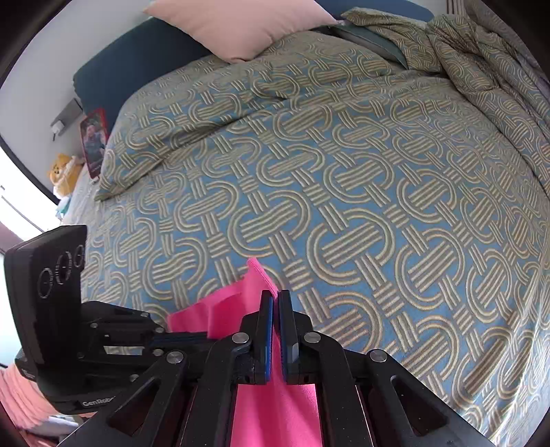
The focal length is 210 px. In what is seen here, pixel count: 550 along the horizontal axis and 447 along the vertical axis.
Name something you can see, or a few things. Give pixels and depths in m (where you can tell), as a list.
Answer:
- pink pillow (240, 24)
- pink pants (223, 309)
- patterned pillow (165, 137): 0.267 m

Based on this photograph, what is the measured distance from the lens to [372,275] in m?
0.169

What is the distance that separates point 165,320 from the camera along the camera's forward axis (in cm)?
18.3

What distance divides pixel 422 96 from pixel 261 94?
0.313 meters

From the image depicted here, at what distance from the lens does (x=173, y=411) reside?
43 millimetres

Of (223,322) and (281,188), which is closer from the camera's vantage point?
(223,322)

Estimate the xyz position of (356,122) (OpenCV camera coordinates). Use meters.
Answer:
(0.118, -0.177, 0.262)

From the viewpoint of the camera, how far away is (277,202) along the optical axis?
22.2 cm

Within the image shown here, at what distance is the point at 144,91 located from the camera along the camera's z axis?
0.324 m

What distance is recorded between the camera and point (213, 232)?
21.9cm

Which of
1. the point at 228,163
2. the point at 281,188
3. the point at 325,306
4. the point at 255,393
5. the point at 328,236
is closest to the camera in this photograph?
the point at 255,393

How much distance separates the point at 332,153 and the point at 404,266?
159 millimetres

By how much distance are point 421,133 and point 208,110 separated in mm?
336

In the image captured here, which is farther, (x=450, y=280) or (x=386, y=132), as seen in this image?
(x=386, y=132)

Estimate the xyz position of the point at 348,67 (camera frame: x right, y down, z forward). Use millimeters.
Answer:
(139, -340, 290)

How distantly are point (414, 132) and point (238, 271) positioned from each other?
0.310m

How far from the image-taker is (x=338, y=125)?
0.870ft

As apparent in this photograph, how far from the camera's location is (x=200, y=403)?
4.3 centimetres
